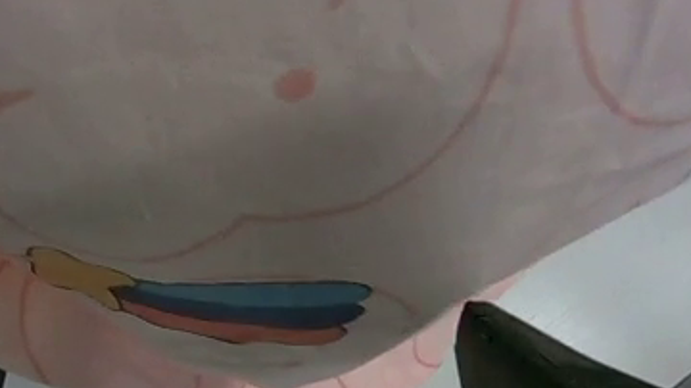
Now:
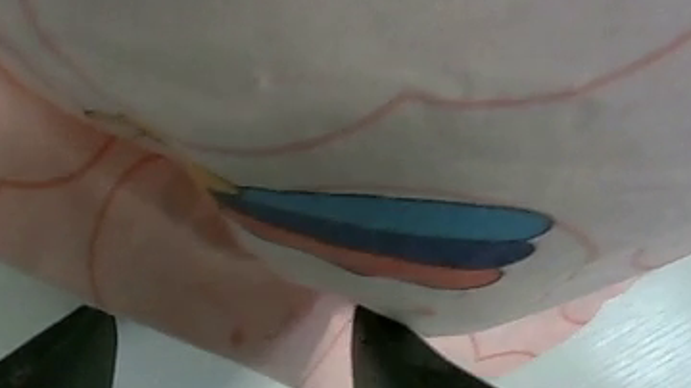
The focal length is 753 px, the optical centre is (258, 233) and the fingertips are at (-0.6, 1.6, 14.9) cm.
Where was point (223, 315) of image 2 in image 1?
[147, 383]
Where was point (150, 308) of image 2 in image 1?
[85, 380]
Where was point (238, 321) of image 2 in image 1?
[161, 387]
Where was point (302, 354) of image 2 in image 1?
out of view
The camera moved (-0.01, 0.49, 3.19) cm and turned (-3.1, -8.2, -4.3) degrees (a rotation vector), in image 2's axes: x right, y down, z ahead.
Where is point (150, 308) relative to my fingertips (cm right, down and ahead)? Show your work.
Same point in image 1: (85, 380)
Lens distortion: too large to triangulate
Depth ≈ 14.3 cm
Right of the camera = (x - centre x) × depth / focal length = (150 - 258) × 14.3 / 753 = -2.1 cm
Down from the camera = (y - centre y) × depth / focal length = (308 - 233) × 14.3 / 753 = 1.4 cm
From the fingertips = (right, down, depth) - fingertips = (-2.1, 1.4, 14.3) - (-0.6, 1.6, 14.9) = (-1.5, -0.2, -0.6) cm
Between the fingers? yes
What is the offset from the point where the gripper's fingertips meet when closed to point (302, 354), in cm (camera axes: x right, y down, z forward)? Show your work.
Same point in image 1: out of view, so can't triangulate
Depth ≈ 16.1 cm
Right of the camera = (x - centre x) × depth / focal length = (302 - 258) × 16.1 / 753 = 0.9 cm
Down from the camera = (y - centre y) × depth / focal length = (354 - 233) × 16.1 / 753 = 2.6 cm
From the fingertips = (right, down, depth) - fingertips = (0.9, 2.6, 16.1) - (-0.6, 1.6, 14.9) = (1.5, 1.0, 1.2) cm
Between the fingers? maybe
